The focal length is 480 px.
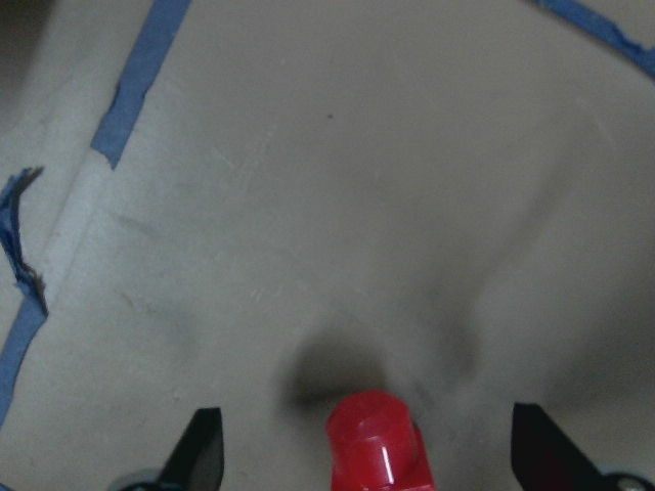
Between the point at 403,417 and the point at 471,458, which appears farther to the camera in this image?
the point at 471,458

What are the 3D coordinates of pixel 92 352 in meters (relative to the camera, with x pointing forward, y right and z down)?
(0.166, -0.083, 0.037)

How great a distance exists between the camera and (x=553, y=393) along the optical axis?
0.528 feet

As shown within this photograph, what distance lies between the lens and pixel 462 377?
16.1cm

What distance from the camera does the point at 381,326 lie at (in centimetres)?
15.9

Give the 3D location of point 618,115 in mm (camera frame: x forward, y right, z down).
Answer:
(144, 88, -40)

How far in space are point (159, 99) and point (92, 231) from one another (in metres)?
0.049

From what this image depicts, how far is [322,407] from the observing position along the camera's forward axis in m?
0.166

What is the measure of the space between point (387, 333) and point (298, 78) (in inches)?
3.44

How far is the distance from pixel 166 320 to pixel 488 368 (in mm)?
111

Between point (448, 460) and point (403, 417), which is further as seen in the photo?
point (448, 460)

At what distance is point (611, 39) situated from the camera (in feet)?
0.459

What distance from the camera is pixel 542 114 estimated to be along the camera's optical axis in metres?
0.145

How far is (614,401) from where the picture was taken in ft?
0.527

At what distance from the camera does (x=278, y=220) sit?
155 mm

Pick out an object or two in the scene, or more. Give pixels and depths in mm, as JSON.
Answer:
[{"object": "red block", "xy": [373, 443], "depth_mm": 140}]

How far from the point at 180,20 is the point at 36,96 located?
0.053 metres
